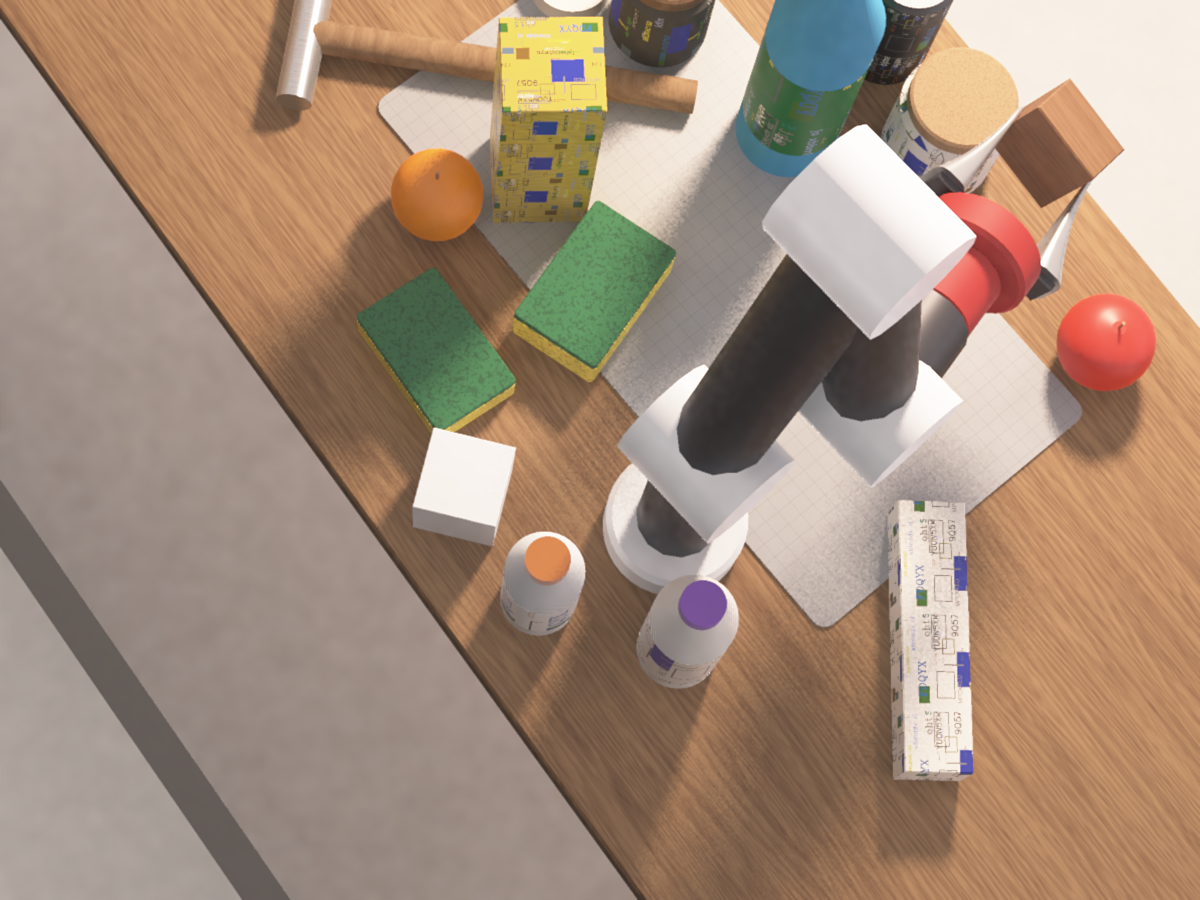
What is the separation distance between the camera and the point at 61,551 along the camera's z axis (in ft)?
7.767

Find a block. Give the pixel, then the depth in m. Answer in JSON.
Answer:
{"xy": [463, 487], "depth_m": 1.522}

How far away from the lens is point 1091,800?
1.555 metres

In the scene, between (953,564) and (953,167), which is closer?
(953,167)

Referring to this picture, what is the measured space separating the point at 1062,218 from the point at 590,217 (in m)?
0.345

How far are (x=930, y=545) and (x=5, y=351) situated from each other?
1244 mm

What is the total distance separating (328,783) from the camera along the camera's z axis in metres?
2.323

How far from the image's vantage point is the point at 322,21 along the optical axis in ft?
5.390

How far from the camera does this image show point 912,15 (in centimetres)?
157.9

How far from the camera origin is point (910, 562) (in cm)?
154.8

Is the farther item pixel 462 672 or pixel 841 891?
pixel 462 672

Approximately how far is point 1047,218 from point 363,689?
3.251 feet

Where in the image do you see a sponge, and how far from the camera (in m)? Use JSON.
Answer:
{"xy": [593, 291], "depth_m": 1.586}

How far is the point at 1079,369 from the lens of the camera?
159.5 centimetres

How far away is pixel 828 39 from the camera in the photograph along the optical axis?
1466 millimetres

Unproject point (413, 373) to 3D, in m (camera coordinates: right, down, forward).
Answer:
(-0.131, -0.054, 1.571)

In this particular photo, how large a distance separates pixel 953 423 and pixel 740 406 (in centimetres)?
37.5

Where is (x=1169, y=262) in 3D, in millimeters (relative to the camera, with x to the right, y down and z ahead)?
(650, -214, 2557)

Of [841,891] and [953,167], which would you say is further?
[841,891]
